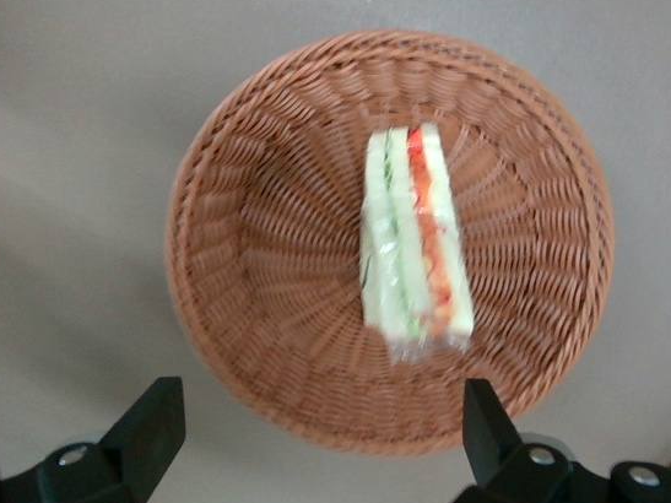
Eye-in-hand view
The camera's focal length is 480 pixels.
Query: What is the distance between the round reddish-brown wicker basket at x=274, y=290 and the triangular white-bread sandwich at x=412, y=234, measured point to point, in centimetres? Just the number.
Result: 14.1
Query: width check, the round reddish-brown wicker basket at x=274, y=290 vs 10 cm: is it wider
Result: Yes
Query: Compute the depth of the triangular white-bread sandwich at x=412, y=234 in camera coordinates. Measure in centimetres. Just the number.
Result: 26.6
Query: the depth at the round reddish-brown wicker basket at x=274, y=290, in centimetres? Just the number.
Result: 36.1
